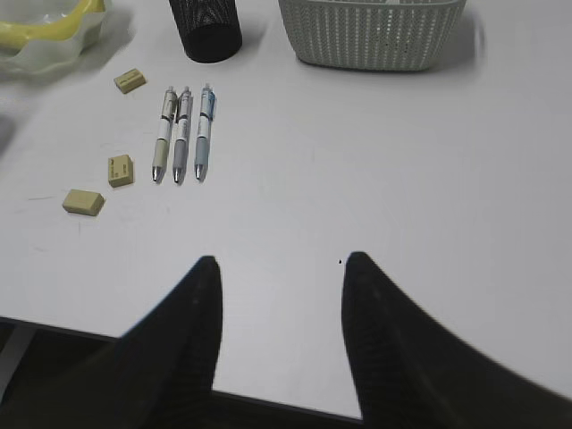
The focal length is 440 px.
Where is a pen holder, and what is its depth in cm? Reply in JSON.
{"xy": [206, 30], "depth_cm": 52.4}
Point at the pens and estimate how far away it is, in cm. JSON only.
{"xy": [183, 134], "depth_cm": 46.6}
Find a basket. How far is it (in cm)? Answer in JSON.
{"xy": [371, 40], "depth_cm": 46.8}
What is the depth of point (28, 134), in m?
0.496
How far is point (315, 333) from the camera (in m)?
0.332
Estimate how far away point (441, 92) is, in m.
0.476
